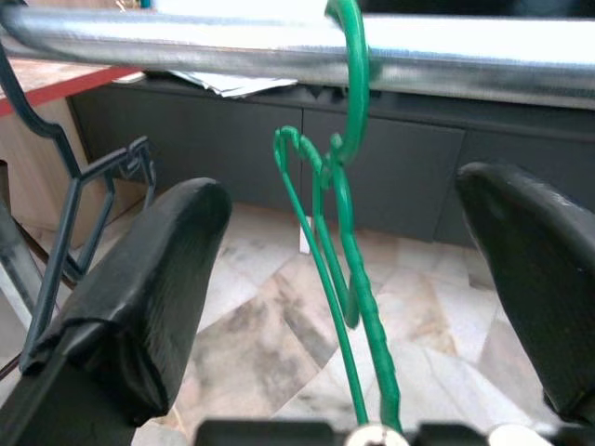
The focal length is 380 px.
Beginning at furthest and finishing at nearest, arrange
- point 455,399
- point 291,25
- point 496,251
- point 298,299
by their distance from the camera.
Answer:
point 298,299
point 455,399
point 291,25
point 496,251

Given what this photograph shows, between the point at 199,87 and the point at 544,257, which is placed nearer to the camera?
the point at 544,257

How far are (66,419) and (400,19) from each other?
0.409 ft

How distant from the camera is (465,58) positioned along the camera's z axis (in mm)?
109

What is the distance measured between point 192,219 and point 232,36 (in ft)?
0.273

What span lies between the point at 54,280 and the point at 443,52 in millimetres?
203

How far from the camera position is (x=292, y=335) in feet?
3.351

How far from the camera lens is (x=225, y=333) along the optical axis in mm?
1017

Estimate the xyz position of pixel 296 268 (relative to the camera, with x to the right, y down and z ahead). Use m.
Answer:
(-0.004, 0.151, 1.229)

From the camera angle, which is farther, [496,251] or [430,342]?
[430,342]

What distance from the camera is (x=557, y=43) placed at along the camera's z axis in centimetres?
10.1

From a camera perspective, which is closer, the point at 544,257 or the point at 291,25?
the point at 544,257

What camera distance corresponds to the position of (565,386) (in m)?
0.068

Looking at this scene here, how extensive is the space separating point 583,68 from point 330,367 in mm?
944

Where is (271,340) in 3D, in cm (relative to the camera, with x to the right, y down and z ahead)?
(-7.0, 31.8, 100.6)

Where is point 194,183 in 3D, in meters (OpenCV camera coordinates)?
(-0.024, -0.009, 0.088)

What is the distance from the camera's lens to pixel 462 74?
0.111 meters

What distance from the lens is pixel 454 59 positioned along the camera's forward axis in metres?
0.110

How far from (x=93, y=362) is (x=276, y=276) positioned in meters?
1.148

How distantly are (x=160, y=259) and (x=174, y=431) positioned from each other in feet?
2.960

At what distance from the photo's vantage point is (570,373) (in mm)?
67

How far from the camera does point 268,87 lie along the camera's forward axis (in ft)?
3.045

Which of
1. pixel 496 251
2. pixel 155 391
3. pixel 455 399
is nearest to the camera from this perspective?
pixel 155 391
